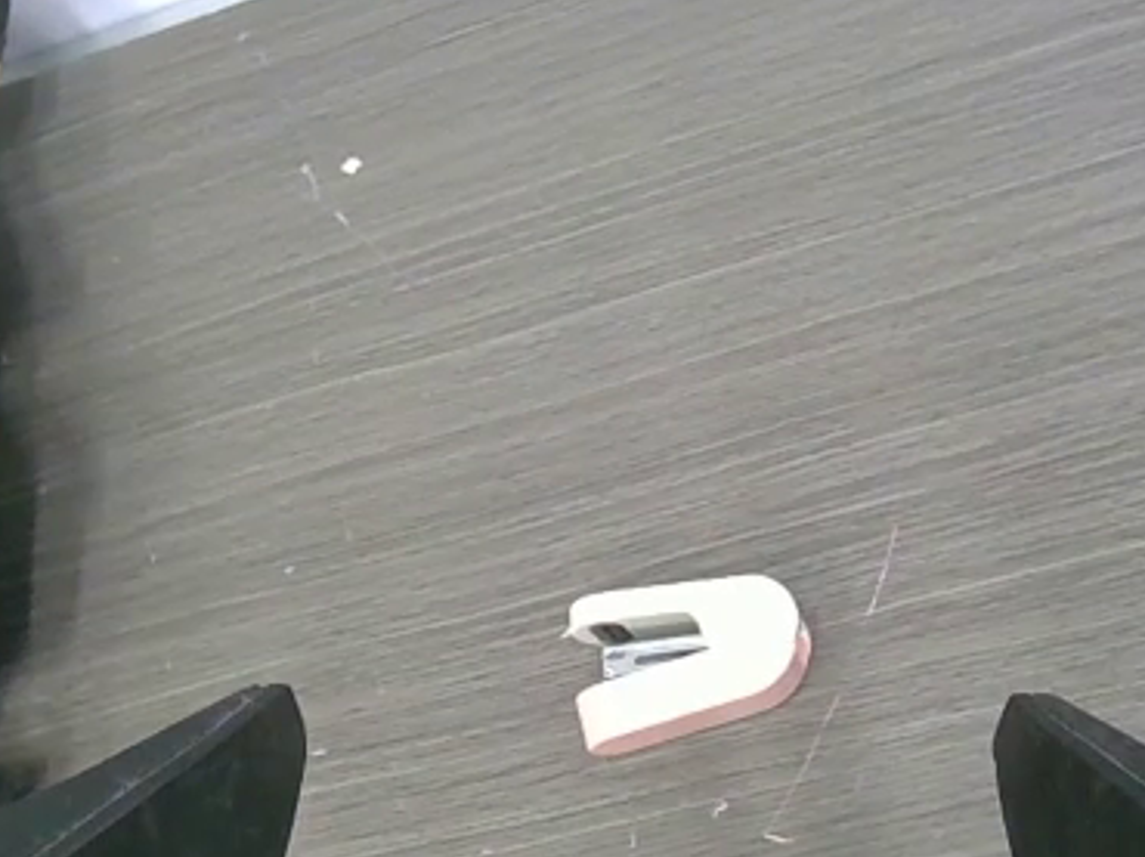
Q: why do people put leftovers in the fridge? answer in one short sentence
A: the cold slows down bacteria so the food stays safe to eat for longer.
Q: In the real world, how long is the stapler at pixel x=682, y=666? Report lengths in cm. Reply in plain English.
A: The length of the stapler at pixel x=682, y=666 is about 5.8cm.
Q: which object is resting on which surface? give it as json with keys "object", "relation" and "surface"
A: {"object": "stapler", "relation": "on", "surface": "grey wood-grain surface"}
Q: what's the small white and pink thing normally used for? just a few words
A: fastening sheets of paper together
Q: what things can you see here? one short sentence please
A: there's a white and pink stapler, a grey streaky surface with a few bits of debris, and two dark gripper fingers.
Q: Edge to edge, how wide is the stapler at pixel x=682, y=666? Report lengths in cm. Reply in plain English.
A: The breadth of the stapler at pixel x=682, y=666 is about 3.9cm.
